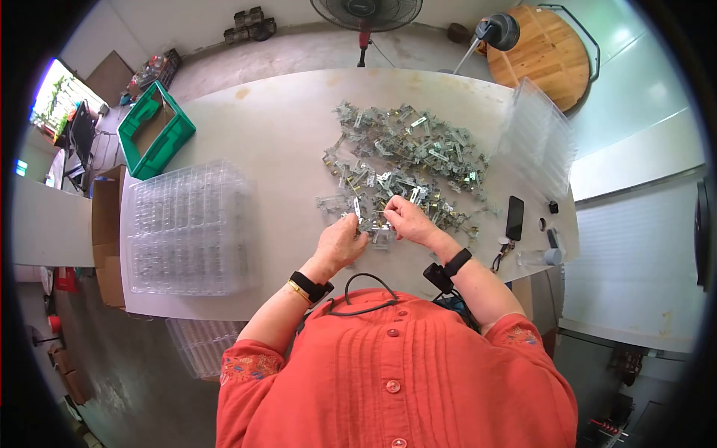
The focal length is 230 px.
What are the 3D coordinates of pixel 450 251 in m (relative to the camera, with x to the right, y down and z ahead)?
(0.164, 0.035, 0.406)

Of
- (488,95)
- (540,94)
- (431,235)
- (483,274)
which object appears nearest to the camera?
(483,274)

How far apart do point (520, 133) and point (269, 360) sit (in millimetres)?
983

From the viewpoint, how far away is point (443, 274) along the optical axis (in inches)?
16.95

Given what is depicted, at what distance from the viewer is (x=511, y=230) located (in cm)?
74.6

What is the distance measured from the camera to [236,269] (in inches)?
20.15

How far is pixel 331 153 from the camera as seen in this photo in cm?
70.4

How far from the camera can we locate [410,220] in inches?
17.71

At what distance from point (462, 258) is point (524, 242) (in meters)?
0.564

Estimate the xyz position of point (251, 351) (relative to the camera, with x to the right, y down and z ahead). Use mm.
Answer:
(-172, 184, 293)

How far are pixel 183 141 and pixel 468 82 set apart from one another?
1.273m

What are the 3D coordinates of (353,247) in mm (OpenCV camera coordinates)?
(-16, 28, 438)

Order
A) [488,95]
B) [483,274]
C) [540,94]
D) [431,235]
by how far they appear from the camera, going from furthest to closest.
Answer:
[488,95] → [540,94] → [431,235] → [483,274]

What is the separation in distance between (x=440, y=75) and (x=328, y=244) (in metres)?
0.910

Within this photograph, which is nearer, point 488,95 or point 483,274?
point 483,274

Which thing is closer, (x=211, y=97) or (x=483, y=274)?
(x=483, y=274)

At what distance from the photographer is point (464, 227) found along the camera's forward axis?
735 millimetres

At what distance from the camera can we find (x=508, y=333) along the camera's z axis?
27.9 centimetres

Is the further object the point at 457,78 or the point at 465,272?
the point at 457,78

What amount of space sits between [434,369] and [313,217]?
22.41 inches

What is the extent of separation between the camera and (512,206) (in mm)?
754

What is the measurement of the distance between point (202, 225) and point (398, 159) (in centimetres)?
60.3

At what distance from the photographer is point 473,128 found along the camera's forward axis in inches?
30.04
